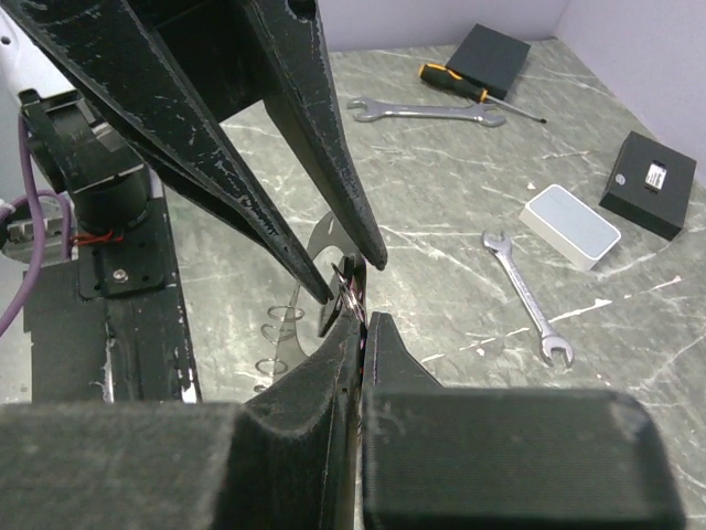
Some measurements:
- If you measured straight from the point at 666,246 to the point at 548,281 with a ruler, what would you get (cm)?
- 18.7 cm
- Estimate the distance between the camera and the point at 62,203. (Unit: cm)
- 48.8 cm
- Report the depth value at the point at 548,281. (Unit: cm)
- 51.8 cm
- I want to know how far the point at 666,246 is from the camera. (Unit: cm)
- 57.0 cm
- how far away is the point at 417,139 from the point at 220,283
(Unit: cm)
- 32.3 cm
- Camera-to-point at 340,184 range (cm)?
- 14.2 cm
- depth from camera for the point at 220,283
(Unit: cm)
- 47.5 cm
